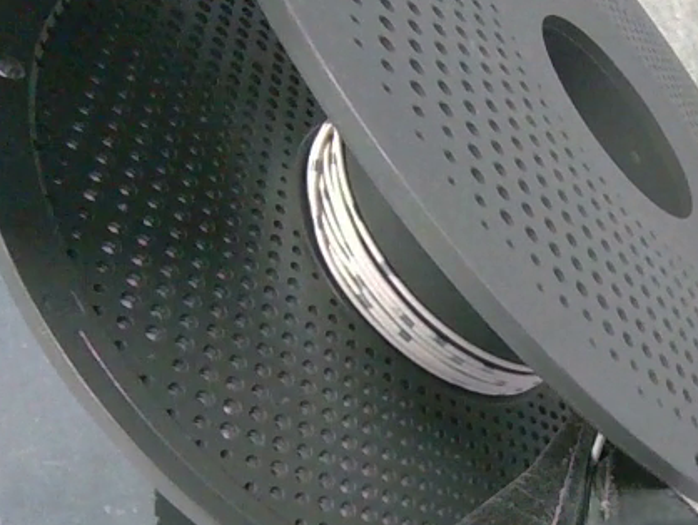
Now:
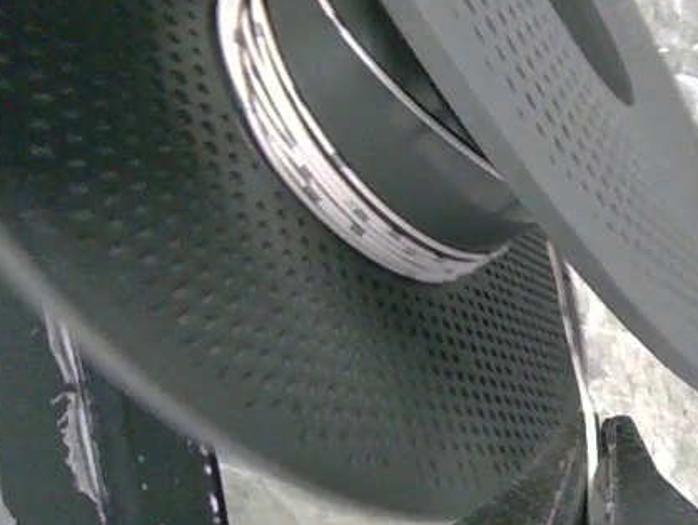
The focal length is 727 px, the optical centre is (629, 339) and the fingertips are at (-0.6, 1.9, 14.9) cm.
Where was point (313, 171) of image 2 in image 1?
[366, 281]
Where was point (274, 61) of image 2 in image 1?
[342, 186]
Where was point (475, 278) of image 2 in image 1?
[541, 395]
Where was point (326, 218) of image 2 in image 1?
[376, 323]
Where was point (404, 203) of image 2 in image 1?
[448, 313]
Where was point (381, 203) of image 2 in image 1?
[426, 310]
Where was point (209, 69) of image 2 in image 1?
[291, 194]
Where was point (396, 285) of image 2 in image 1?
[445, 392]
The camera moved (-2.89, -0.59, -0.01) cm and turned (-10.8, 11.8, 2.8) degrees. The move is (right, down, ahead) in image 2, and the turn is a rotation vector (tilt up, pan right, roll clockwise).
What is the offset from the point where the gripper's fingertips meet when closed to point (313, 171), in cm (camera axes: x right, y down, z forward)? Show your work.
Match in image 1: (366, 281)
Lens distortion: small
Corrected for the turn = (366, 281) rotated by (10.8, -11.8, -2.8) degrees = (160, 144)
Disparity in x = 160 − 313 = -153 px
Pixels from centre = 160 − 629 = -469 px
Depth = (focal length × move right − pixels from centre × move ahead) / disparity = (727 × (-2.89) − (-469) × (-0.01)) / (-153) = (-2101.03 − 4.69) / (-153) = -2105.72 / (-153) = 13.8 cm
Right of the camera = (x − centre x) × depth / focal length = (313 − 629) × 13.8 / 727 = -6.0 cm
Down from the camera = (y − centre y) × depth / focal length = (171 − 339) × 13.8 / 727 = -3.2 cm
Offset = (right, down, depth) − fingertips = (-6.0, -3.2, 13.8) − (-0.6, 1.9, 14.9) = (-5.4, -5.1, -1.1) cm
Between the fingers? no
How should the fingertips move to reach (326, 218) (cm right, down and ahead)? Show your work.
Match in image 1: (376, 323)
Lens distortion: small
Corrected for the turn = (376, 323) rotated by (10.8, -11.8, -2.8) degrees = (180, 192)
Disparity in x = 180 − 326 = -146 px
Pixels from centre = 180 − 629 = -449 px
Depth = (focal length × move right − pixels from centre × move ahead) / disparity = (727 × (-2.89) − (-449) × (-0.01)) / (-146) = (-2101.03 − 4.49) / (-146) = -2105.52 / (-146) = 14.4 cm
Right of the camera = (x − centre x) × depth / focal length = (326 − 629) × 14.4 / 727 = -6.0 cm
Down from the camera = (y − centre y) × depth / focal length = (218 − 339) × 14.4 / 727 = -2.4 cm
Offset = (right, down, depth) − fingertips = (-6.0, -2.4, 14.4) − (-0.6, 1.9, 14.9) = (-5.4, -4.3, -0.5) cm
Between the fingers? no
